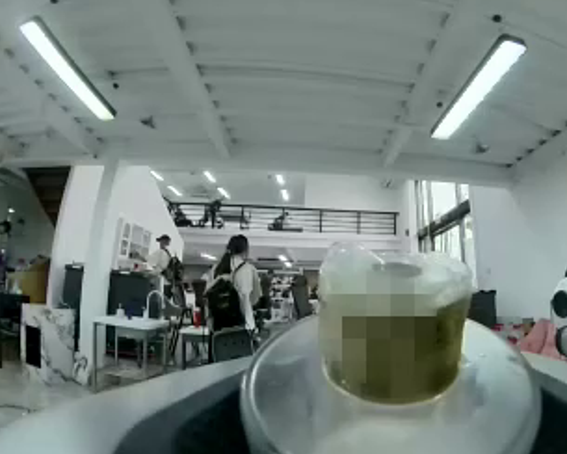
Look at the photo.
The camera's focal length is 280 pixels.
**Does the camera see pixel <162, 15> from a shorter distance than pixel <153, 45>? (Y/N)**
Y

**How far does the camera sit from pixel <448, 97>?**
around 2.12 metres

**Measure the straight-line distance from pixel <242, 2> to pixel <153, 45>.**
around 0.87 metres

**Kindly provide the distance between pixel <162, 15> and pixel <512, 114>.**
around 3.17 metres

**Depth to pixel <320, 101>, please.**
around 2.55 metres

